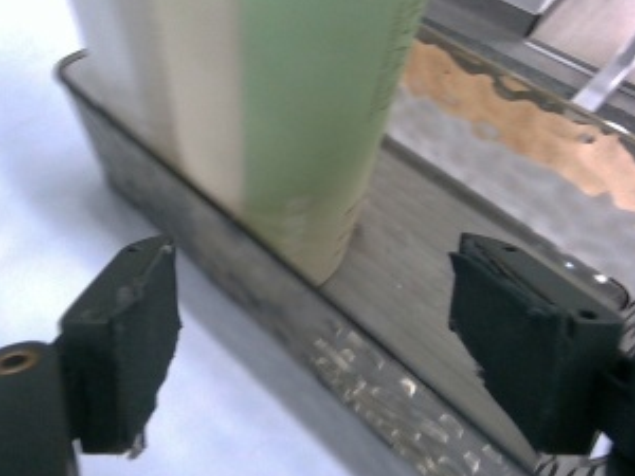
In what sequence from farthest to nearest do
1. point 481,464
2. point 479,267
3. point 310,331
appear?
point 310,331 > point 481,464 > point 479,267

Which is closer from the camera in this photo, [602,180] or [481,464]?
[481,464]

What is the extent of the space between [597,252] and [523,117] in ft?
0.269

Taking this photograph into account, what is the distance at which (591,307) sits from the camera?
74mm

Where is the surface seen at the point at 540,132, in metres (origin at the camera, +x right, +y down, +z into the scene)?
(0.107, -0.051, 0.232)

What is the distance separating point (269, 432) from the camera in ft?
0.639

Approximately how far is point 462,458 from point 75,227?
0.211m

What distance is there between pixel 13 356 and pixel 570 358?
81mm

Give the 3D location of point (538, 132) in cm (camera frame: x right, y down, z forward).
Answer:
(10.7, -5.2, 23.4)

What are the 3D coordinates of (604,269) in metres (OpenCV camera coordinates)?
(0.149, 0.017, 0.254)

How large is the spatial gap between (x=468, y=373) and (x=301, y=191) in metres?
0.128

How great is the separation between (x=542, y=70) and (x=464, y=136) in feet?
4.459

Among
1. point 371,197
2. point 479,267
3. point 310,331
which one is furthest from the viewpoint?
point 371,197

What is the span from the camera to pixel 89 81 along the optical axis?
0.196 metres

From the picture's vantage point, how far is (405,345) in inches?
8.80

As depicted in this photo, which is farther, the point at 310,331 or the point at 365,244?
the point at 365,244

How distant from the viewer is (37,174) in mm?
253

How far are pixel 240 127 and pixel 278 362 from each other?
0.395 feet

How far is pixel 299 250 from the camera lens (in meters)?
0.184

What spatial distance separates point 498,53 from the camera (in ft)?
4.746

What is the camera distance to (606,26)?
5.109 feet

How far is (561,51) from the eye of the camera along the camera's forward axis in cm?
146.6

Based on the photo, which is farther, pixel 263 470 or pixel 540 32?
pixel 540 32
